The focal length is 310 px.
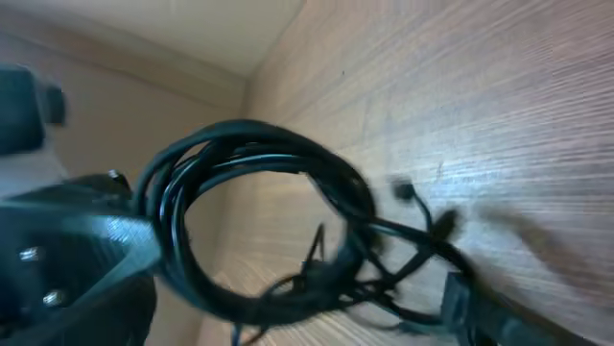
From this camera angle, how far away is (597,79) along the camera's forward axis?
0.158m

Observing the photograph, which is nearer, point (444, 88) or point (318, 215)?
point (444, 88)

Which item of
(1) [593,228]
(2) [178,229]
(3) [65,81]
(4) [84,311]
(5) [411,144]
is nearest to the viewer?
(4) [84,311]

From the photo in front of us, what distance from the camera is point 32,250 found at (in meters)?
0.126

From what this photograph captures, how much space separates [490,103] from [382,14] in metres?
0.198

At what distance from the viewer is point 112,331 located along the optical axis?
2.93 inches

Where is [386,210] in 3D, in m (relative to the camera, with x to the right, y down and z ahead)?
(0.073, 0.034, 0.277)

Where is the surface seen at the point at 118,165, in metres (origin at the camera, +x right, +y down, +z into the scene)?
(-0.475, -0.017, 0.792)

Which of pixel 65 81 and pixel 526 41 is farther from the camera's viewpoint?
pixel 65 81

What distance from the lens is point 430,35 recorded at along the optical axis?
0.898ft

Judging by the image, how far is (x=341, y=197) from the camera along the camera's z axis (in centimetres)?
12.0

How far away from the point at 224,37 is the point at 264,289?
59.2 centimetres

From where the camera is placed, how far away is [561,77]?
0.566 feet

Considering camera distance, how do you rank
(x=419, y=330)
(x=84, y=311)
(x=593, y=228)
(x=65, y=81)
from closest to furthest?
(x=84, y=311), (x=593, y=228), (x=419, y=330), (x=65, y=81)

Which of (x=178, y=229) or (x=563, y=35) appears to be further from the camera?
(x=563, y=35)

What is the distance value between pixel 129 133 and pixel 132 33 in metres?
0.253

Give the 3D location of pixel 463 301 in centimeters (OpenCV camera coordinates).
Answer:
(4.5, 3.6, 8.7)

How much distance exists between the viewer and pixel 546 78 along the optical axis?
17.9cm

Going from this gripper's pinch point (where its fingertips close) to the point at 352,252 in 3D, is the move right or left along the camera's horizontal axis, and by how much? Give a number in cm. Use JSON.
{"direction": "right", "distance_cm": 2.0}

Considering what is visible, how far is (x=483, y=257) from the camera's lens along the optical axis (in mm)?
190

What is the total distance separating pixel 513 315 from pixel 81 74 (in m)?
0.971

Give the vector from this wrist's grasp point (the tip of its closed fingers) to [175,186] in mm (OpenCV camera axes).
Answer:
(-46, -30, 16)

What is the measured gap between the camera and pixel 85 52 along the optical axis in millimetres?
778

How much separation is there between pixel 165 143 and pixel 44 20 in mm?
398

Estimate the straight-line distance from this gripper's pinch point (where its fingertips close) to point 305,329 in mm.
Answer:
295

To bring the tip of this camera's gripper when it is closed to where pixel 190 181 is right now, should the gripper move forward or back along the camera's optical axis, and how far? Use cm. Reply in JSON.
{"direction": "forward", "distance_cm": 1.7}

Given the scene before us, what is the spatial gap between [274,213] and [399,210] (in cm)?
27.8
